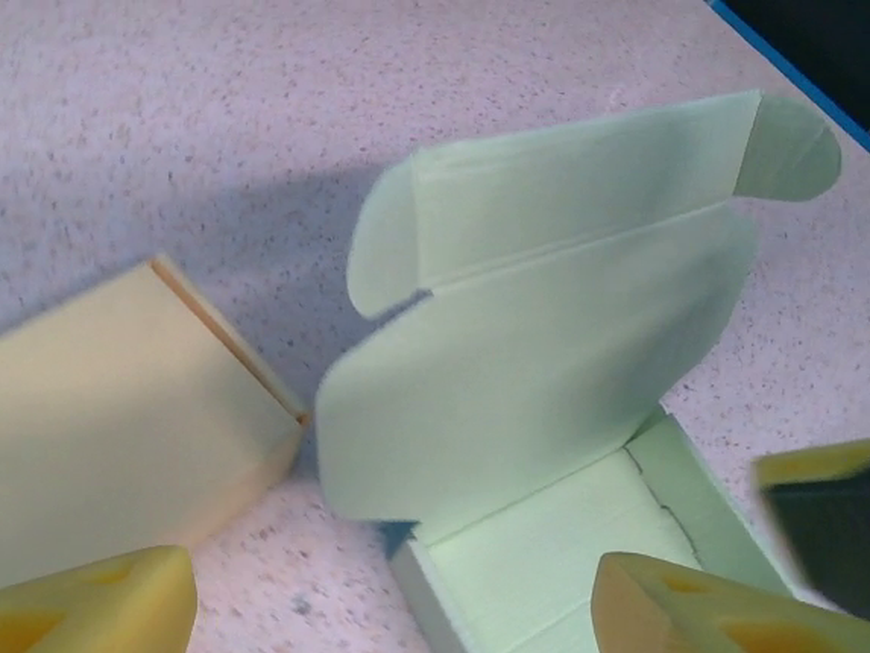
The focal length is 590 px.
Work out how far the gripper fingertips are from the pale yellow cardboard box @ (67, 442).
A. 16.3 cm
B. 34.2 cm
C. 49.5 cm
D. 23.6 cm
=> A
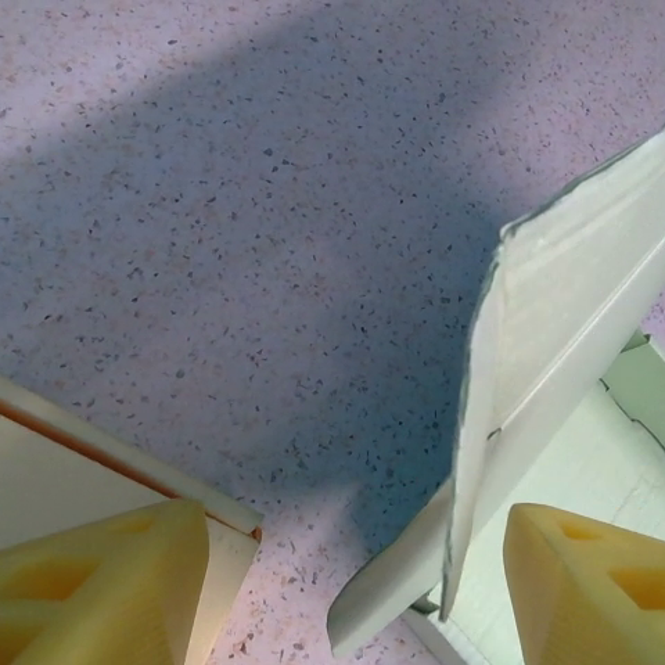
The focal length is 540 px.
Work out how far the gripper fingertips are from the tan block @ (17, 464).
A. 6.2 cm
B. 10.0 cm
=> B
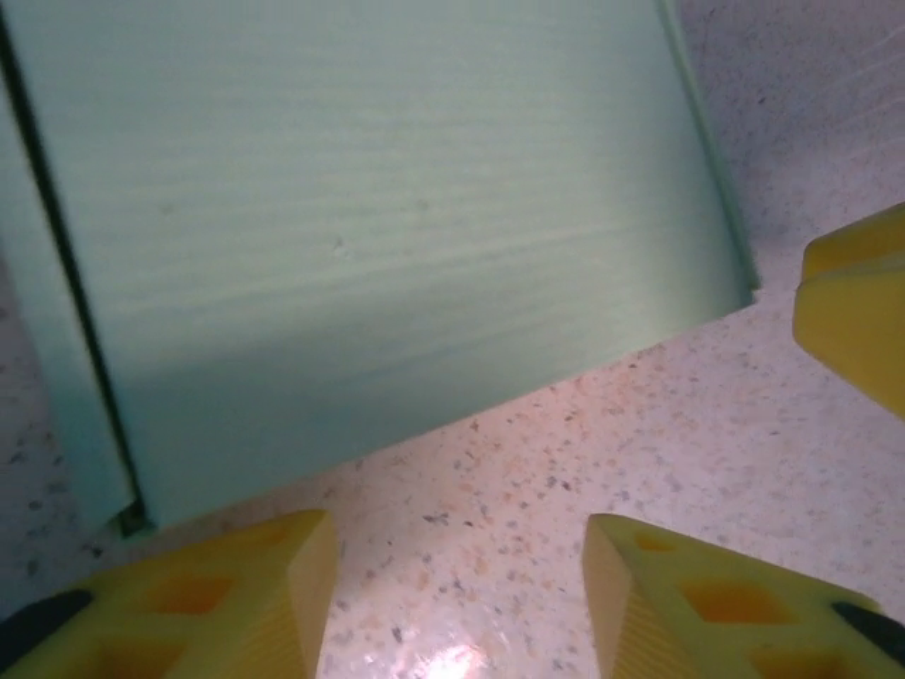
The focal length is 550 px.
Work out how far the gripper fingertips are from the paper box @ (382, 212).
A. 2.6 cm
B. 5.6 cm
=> B
